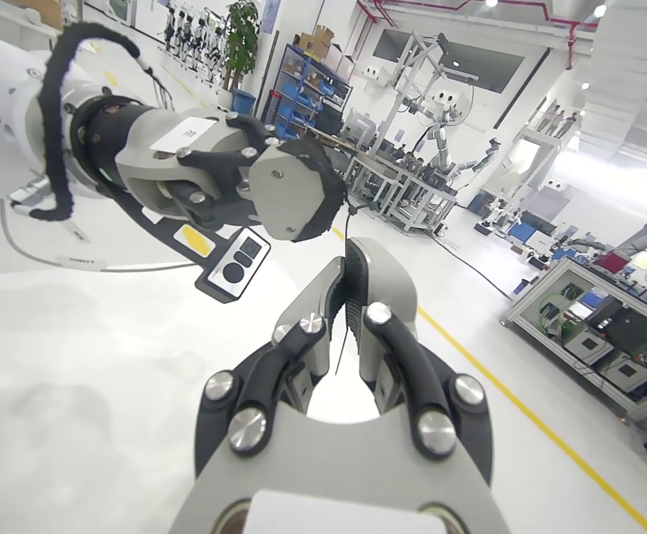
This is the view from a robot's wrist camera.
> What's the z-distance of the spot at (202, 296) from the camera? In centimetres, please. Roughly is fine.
Roughly 47 centimetres
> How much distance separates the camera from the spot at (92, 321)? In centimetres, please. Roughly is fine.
Roughly 36 centimetres
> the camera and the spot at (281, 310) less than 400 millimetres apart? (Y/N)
N
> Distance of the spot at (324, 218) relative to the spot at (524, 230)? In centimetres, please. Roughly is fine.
Roughly 726 centimetres
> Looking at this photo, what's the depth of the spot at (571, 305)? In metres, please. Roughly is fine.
Roughly 2.26 metres
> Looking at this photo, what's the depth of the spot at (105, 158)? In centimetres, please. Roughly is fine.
Roughly 15 centimetres
